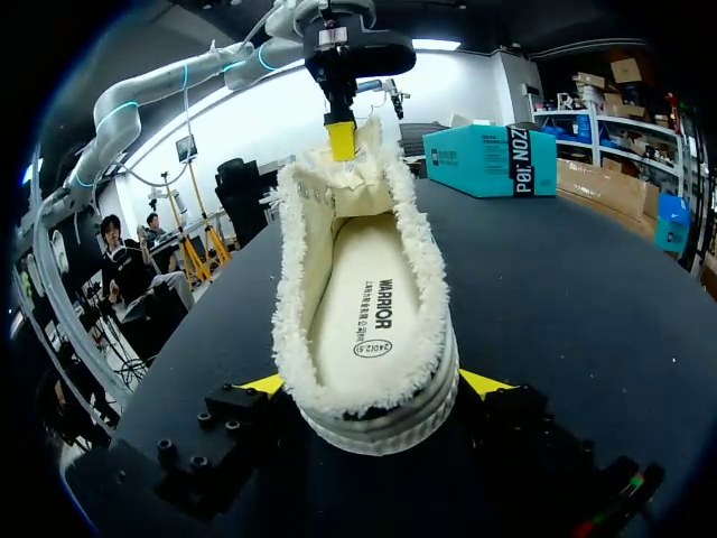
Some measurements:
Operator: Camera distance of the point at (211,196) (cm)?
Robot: Estimated at 282.8 centimetres.
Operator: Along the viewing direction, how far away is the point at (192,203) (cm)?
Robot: It's 253.7 centimetres away.
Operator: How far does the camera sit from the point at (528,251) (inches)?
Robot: Roughly 8.0 inches.
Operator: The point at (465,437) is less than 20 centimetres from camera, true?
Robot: Yes.
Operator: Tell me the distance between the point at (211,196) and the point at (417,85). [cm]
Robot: About 344.8 centimetres apart.
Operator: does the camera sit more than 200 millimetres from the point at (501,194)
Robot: Yes.
